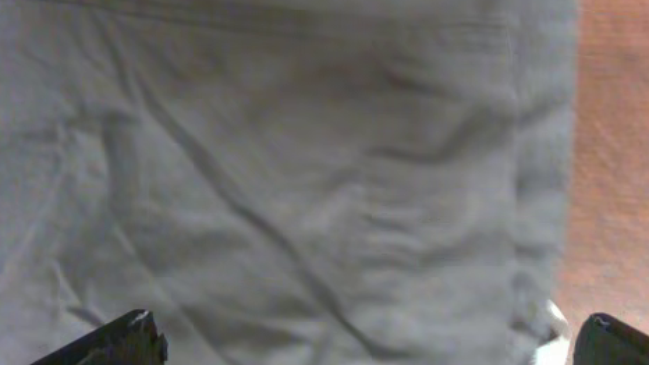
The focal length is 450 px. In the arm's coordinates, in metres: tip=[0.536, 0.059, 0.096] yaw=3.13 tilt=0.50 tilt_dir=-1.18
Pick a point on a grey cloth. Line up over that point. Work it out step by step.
Grey cloth: pixel (249, 103)
Going straight down, the gripper lands at: (418, 257)
Gap right in the image ≈ -0.078 m
Gap up in the image ≈ 0.069 m
Image right, in the arm's axes = (cos(yaw), sin(yaw)) = (cos(3.13), sin(3.13)) = (-1.000, 0.012)
Image up, in the arm's axes = (-sin(yaw), cos(yaw)) = (-0.012, -1.000)
Move = gap right × image right + gap up × image up = -0.078 × (-1.000, 0.012) + 0.069 × (-0.012, -1.000) = (0.077, -0.070) m
New position = tip + move = (0.536, 0.059) + (0.077, -0.070) = (0.613, -0.011) m
Distance to move = √(0.077² + (-0.070)²) = 0.104 m
Lined up already (within 0.02 m)? 0.104 ≥ 0.02, so no
